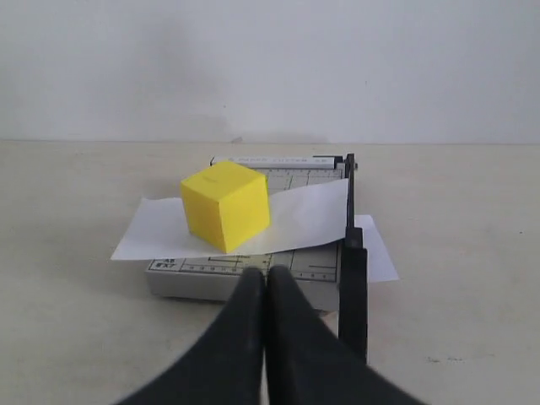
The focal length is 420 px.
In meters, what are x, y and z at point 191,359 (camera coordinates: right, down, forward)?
(-0.013, 0.031, 0.073)

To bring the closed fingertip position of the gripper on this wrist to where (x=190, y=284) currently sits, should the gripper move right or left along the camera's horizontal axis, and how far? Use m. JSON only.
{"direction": "left", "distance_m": 0.070}

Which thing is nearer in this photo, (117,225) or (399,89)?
(117,225)

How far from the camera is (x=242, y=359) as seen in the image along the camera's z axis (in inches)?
2.87

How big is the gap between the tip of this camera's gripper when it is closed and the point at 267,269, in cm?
25.7

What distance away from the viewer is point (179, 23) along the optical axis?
2.068ft

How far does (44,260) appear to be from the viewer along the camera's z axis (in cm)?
47.5

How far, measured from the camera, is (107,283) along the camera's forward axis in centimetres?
43.1

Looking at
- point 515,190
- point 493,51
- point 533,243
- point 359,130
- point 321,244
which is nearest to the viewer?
point 321,244

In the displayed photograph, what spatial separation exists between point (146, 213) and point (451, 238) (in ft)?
1.097

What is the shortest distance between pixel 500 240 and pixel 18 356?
47.0cm

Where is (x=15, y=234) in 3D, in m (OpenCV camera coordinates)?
(-0.310, 0.069, 0.521)

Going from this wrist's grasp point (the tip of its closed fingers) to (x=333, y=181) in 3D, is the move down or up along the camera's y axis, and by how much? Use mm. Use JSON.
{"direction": "up", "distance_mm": 31}

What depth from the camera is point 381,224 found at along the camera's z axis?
477mm

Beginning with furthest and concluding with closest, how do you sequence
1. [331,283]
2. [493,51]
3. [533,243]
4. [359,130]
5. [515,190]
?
[359,130] → [493,51] → [515,190] → [533,243] → [331,283]

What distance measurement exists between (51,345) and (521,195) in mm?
527

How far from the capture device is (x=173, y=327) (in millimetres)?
374

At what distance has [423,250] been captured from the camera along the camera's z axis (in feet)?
1.429

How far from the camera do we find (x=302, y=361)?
7.2cm

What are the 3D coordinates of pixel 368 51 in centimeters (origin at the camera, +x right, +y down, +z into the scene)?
(14.5, -18.0, 59.1)

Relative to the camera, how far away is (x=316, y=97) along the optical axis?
25.34 inches

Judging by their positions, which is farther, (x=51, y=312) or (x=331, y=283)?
(x=51, y=312)

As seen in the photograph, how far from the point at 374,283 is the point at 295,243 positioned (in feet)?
0.277

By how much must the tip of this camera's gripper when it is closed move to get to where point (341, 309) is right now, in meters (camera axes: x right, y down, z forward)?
(0.050, 0.053, 0.160)

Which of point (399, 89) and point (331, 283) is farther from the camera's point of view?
point (399, 89)

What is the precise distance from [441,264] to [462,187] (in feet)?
0.514

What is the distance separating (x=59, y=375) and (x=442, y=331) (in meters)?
0.315
